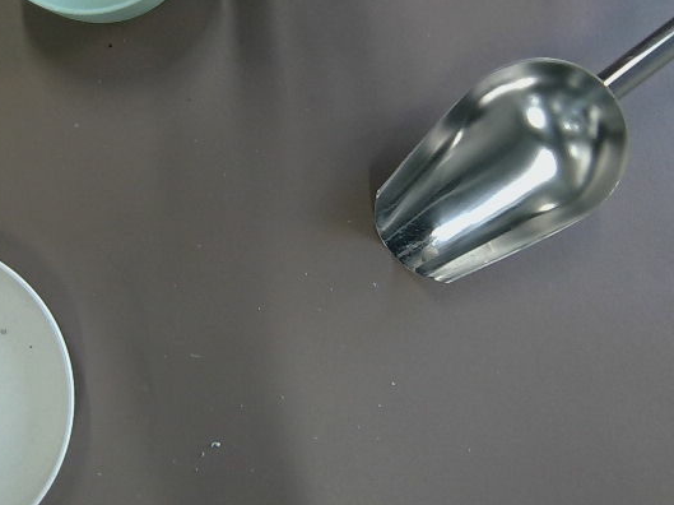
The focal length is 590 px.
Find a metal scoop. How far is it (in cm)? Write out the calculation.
Pixel: (525, 154)
Edge pixels: (498, 70), (573, 222)
Size in the image = √((573 − 498)² + (222 − 70)²) = 169 px
Physical size ≈ 9.7 cm
Depth = focal length × physical size / size in the image = 590 × 9.7 / 169 = 33.9 cm
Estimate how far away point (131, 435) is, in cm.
38.0
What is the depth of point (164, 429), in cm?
37.9
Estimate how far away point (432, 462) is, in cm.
36.5
